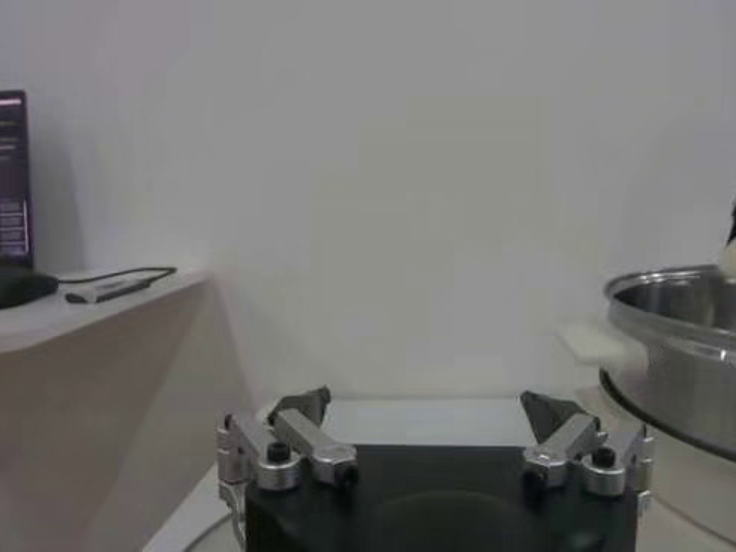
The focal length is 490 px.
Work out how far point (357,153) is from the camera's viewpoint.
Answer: About 68.5 cm from the camera.
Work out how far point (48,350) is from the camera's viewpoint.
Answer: About 82.2 cm from the camera.
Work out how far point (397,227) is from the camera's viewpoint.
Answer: About 69.3 cm from the camera.
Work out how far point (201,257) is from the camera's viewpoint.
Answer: About 75.1 cm from the camera.
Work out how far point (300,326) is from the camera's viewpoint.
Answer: About 74.5 cm from the camera.
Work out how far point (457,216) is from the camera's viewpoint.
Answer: About 67.6 cm from the camera.
